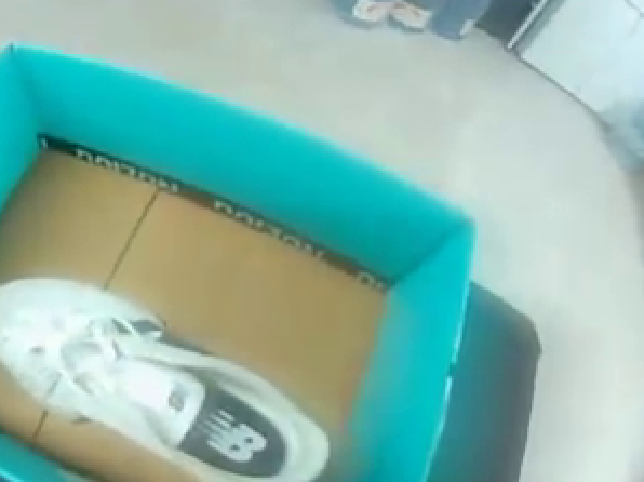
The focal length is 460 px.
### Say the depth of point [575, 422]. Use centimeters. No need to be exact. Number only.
142

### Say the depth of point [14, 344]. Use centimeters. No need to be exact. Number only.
27

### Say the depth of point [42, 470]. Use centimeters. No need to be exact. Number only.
24

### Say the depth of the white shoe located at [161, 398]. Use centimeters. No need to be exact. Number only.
27

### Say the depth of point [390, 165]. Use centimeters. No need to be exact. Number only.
161

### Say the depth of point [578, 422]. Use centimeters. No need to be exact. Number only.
142

